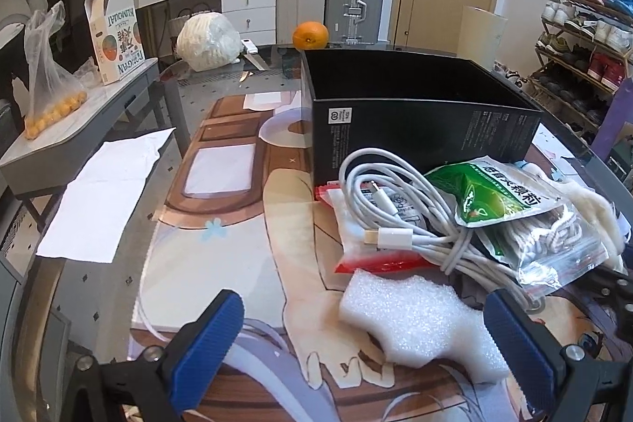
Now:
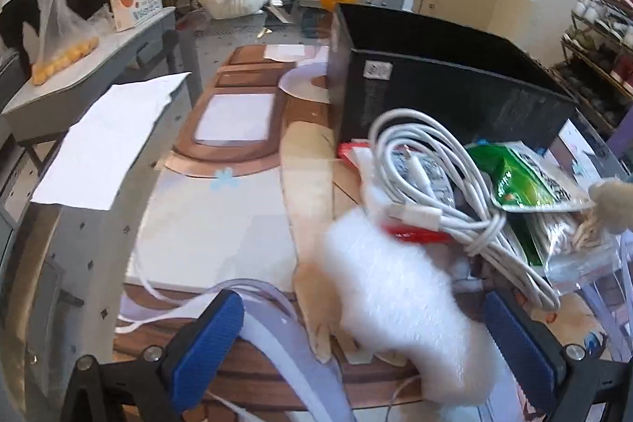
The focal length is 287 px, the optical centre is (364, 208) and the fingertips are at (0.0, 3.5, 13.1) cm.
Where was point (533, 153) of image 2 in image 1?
[500, 165]
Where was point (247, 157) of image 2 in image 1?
[233, 206]
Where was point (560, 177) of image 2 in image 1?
[529, 182]
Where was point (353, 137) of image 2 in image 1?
[328, 180]
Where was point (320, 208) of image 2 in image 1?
[303, 249]
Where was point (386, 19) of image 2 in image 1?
[349, 60]
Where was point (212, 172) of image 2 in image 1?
[202, 223]
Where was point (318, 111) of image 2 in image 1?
[296, 157]
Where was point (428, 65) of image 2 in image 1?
[386, 103]
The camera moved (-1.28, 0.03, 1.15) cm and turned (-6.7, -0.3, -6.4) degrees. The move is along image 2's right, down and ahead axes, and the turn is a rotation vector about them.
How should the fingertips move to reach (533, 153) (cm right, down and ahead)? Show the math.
In image 1: (500, 165)
Lens distortion: too large to triangulate
Depth by eye ≈ 17.4 cm
Right of the camera ≈ 11.8 cm
Down from the camera ≈ -3.8 cm
Offset = (right, down, depth) - fingertips = (11.8, -3.8, 17.4) - (0.0, 3.5, 13.1) = (11.8, -7.3, 4.3) cm
Between the fingers? no
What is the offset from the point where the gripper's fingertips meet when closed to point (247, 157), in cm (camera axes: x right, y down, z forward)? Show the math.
In image 1: (233, 206)
Lens distortion: too large to triangulate
Depth by eye ≈ 17.1 cm
Right of the camera ≈ -7.5 cm
Down from the camera ≈ -3.3 cm
Offset = (right, down, depth) - fingertips = (-7.5, -3.3, 17.1) - (0.0, 3.5, 13.1) = (-7.5, -6.8, 4.0) cm
Between the fingers? no
